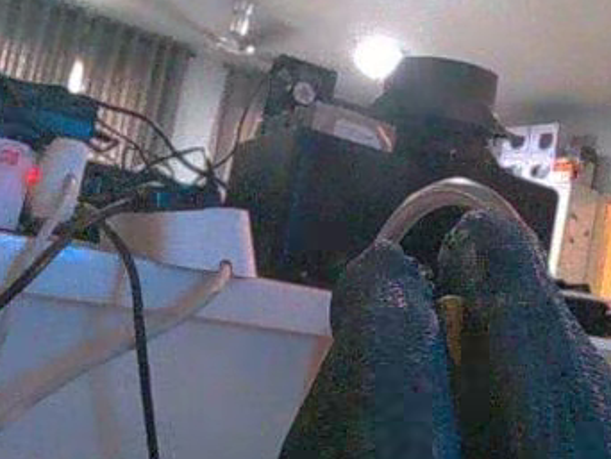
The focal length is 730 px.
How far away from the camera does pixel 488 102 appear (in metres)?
0.826

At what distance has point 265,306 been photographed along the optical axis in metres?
0.540

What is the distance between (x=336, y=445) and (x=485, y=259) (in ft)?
0.096

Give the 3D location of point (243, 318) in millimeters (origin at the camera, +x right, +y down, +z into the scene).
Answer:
(-43, 65, 534)

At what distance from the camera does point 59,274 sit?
0.469m

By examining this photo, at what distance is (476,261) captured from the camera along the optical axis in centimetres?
8.2

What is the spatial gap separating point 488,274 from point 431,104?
2.435 feet

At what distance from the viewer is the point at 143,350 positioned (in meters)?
0.441

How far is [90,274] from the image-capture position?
0.477 meters

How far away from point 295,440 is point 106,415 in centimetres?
46.0

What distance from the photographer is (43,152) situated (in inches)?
19.84

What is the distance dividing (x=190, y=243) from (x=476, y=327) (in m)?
0.428

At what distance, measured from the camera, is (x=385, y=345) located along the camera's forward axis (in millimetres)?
70

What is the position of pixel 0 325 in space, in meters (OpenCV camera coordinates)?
(-0.181, 0.058, 0.455)

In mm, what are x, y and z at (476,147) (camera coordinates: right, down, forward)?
(193, -93, 801)

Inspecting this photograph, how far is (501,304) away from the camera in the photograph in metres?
0.073
